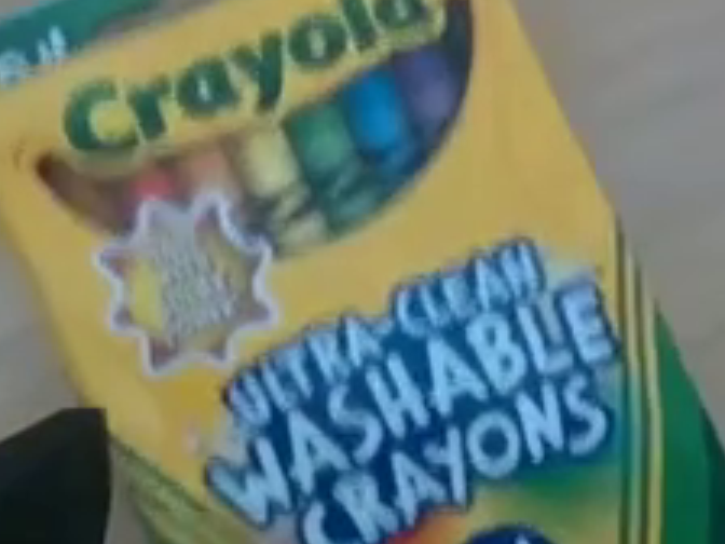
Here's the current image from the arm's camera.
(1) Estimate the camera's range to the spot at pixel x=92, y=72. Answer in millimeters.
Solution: 130 millimeters
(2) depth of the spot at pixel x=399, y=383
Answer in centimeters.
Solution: 13 centimeters
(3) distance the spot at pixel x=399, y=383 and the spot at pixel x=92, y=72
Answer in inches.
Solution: 2 inches
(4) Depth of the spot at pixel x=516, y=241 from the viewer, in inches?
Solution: 5 inches
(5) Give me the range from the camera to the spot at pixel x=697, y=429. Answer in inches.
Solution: 5 inches
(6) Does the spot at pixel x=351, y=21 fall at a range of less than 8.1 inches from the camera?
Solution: yes
